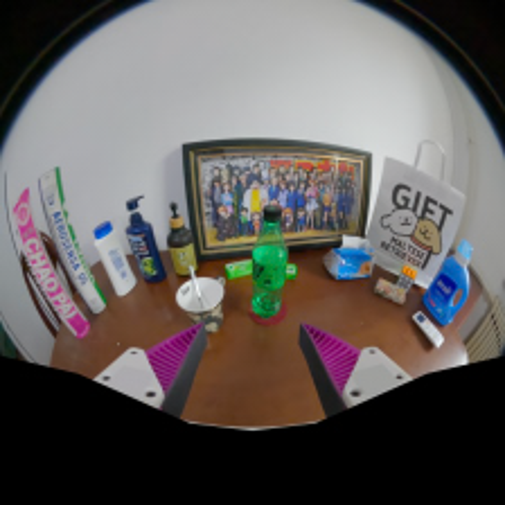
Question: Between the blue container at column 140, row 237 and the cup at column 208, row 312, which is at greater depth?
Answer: blue container

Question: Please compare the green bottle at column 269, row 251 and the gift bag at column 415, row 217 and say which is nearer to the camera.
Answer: green bottle

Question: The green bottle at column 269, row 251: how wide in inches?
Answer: 2.1

